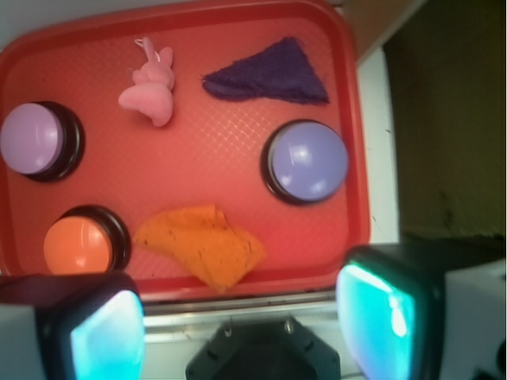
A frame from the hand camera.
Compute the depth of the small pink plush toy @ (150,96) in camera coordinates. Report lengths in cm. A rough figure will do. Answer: Roughly 23 cm from the viewpoint.
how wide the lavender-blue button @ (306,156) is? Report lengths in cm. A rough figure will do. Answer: I'd say 8 cm.
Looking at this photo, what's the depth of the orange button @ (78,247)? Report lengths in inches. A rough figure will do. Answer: Roughly 10 in.
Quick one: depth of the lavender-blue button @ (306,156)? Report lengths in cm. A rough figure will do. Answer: It's roughly 24 cm from the lens.
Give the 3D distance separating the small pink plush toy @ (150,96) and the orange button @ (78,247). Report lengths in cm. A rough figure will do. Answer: Roughly 16 cm in a straight line.
